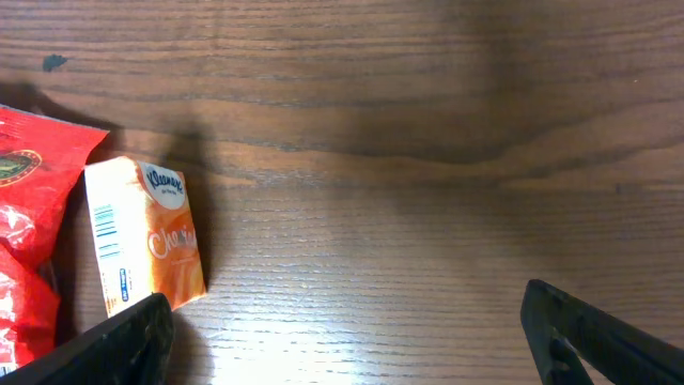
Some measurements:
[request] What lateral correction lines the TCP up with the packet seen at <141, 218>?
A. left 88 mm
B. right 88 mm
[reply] A. left 88 mm
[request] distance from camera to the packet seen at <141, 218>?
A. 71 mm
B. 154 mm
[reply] B. 154 mm
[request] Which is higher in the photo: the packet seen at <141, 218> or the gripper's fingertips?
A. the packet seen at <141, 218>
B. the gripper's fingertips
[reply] A. the packet seen at <141, 218>
